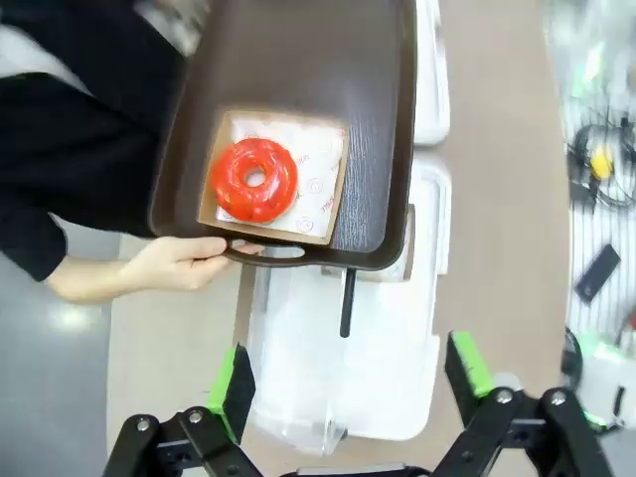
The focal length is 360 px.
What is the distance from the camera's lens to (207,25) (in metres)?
0.410

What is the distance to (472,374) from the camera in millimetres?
106

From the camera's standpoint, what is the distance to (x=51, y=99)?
1.315ft

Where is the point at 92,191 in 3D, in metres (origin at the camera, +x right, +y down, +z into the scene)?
(-0.385, -0.089, 0.533)

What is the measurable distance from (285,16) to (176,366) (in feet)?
5.170

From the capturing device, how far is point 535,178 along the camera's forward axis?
56.7 centimetres

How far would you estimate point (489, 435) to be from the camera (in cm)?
7.5

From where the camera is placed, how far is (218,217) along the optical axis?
38.4 cm

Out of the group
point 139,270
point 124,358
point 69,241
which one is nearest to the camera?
point 139,270

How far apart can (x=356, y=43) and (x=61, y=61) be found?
1.393 ft

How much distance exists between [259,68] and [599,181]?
0.792 metres

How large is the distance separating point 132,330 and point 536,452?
1878 millimetres

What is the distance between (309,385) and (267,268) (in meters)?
0.211

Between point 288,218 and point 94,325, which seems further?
point 94,325

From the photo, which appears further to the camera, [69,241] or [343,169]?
[69,241]

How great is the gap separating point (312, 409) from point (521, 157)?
58.3 centimetres

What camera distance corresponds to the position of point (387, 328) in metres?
0.570

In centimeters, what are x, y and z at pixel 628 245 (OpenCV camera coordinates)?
(75.8, 0.8, 63.9)

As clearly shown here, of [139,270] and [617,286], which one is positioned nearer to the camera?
[139,270]

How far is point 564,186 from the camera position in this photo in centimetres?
55.5

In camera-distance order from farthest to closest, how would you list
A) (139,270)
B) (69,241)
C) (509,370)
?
(69,241) > (509,370) > (139,270)

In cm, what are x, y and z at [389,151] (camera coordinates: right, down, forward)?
(7.9, -10.0, 38.1)

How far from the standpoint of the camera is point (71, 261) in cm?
46.3
